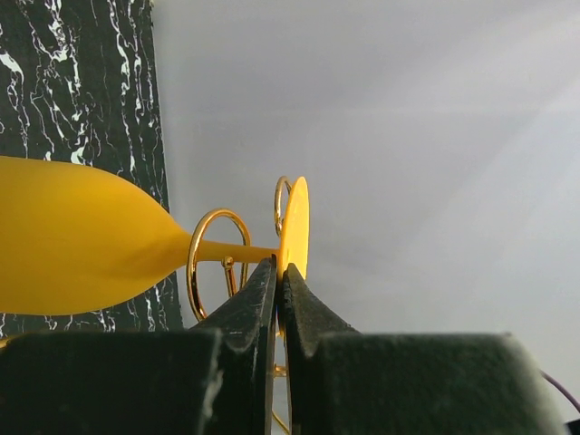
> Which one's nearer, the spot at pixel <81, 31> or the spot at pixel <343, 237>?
The nearer one is the spot at pixel <81, 31>.
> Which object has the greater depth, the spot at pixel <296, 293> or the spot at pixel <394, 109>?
The spot at pixel <394, 109>, by depth.
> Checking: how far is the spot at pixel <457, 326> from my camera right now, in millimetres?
It's about 715mm away.
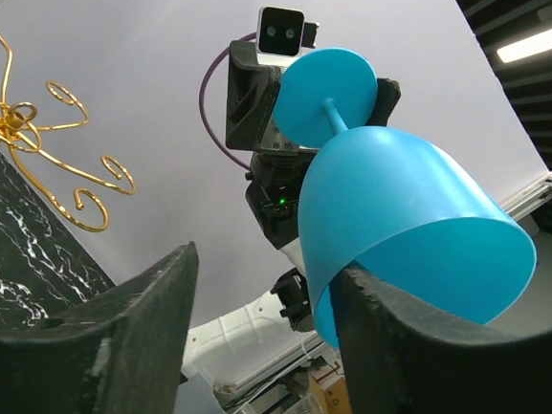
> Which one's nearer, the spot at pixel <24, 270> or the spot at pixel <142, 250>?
The nearer one is the spot at pixel <24, 270>.
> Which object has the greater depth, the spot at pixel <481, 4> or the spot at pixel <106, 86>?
The spot at pixel <481, 4>, by depth.
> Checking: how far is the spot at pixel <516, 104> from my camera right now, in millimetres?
It's about 2923mm away.
